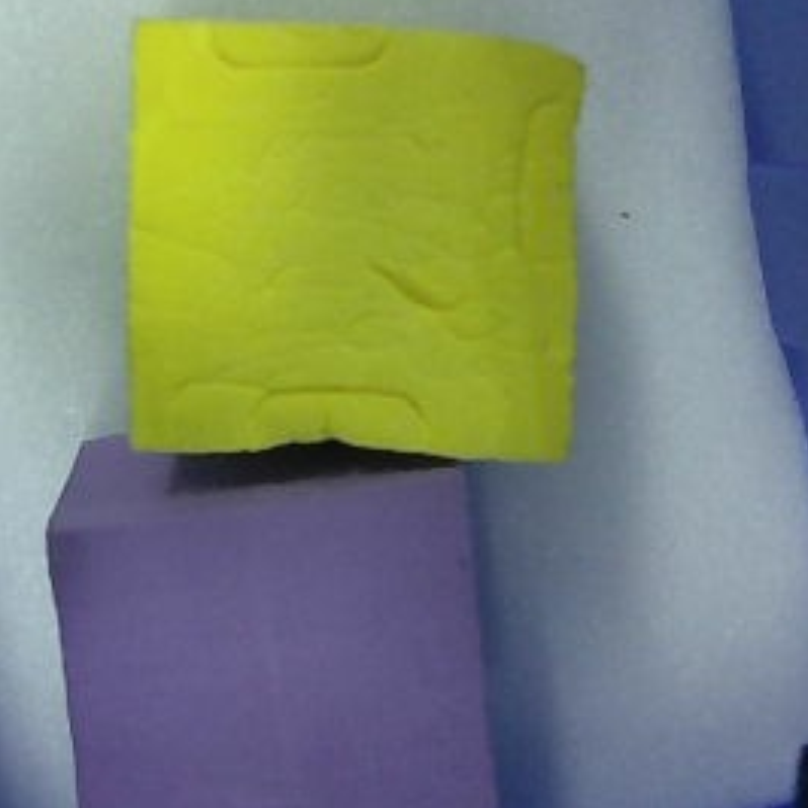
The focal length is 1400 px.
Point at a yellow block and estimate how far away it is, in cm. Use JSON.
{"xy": [353, 235], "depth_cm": 18.6}
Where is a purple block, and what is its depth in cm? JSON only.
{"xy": [280, 688], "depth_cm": 19.1}
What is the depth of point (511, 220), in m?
0.19
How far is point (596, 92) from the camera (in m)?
0.24
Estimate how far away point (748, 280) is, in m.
0.25
